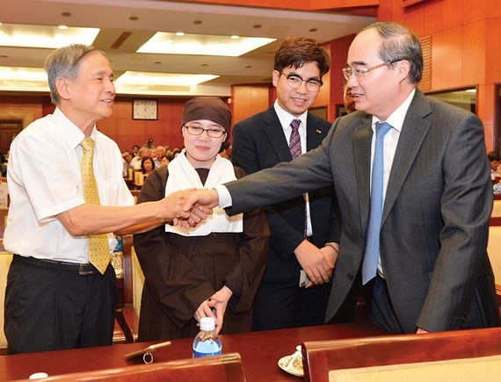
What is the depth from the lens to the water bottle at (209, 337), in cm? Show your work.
Edge pixels: (207, 316), (207, 356)
Physical size parallel to the image plane ≈ 11.0 cm
Size in the image = 356 − 316 = 40 px
Focal length ≈ 590 px
Distance from the camera = focal length × physical size ÷ size in the image = 590 × 11.0 ÷ 40 = 162.2 cm
